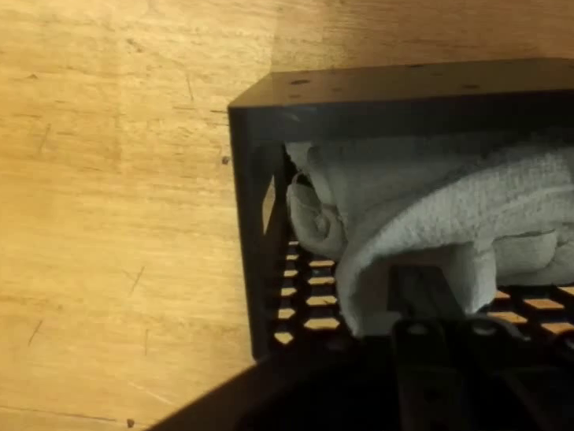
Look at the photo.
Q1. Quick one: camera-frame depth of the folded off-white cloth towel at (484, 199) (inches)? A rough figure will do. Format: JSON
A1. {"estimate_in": 7}

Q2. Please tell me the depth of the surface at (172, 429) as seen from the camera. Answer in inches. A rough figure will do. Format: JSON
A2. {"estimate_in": 4}

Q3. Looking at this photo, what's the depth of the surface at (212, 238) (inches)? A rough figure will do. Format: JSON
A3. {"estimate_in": 12}

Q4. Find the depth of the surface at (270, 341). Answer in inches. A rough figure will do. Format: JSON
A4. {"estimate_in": 7}

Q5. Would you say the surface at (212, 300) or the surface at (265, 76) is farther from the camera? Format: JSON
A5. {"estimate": "surface at (212, 300)"}

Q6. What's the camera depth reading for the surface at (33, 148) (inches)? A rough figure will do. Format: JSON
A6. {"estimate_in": 12}

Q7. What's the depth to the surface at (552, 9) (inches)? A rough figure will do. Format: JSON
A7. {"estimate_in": 10}

